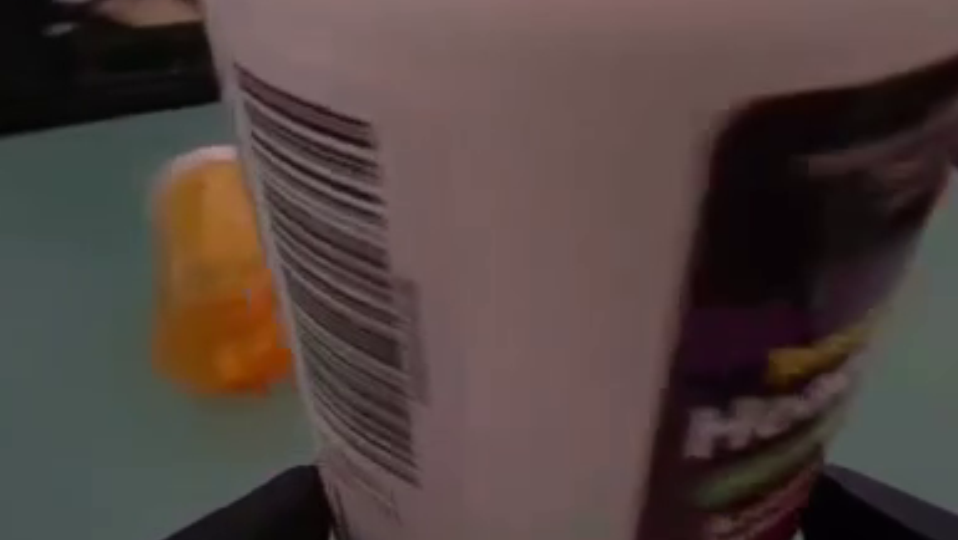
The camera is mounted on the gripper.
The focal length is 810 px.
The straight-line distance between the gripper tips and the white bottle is 71 mm.
